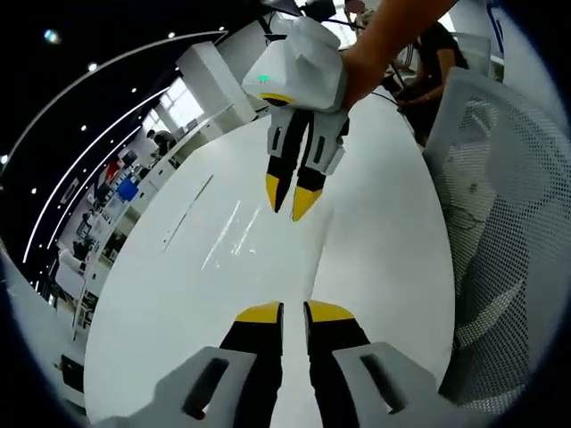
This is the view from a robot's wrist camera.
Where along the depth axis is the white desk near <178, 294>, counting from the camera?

It's 11.1 inches away.

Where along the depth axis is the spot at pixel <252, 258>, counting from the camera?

It's 10.6 inches away.

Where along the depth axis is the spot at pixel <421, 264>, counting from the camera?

It's 6.3 inches away.

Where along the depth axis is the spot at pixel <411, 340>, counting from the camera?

It's 4.6 inches away.

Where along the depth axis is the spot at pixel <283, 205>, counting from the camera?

It's 12.5 inches away.

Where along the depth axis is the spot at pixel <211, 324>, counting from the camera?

It's 8.5 inches away.

